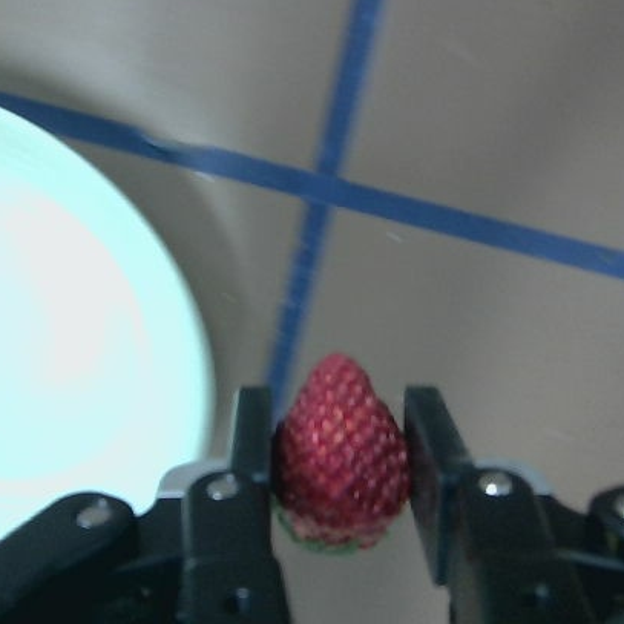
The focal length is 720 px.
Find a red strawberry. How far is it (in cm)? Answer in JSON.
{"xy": [339, 443], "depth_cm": 13.8}
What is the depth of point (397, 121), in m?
0.231
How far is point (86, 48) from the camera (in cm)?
22.8
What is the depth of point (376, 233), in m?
0.246
